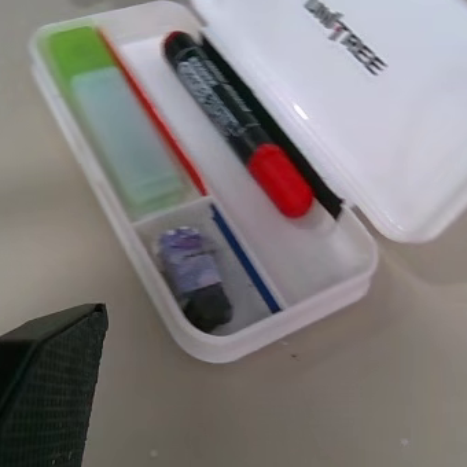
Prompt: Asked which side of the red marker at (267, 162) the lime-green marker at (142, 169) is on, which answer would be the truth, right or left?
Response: left

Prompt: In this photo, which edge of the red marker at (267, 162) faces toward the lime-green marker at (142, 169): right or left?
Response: left

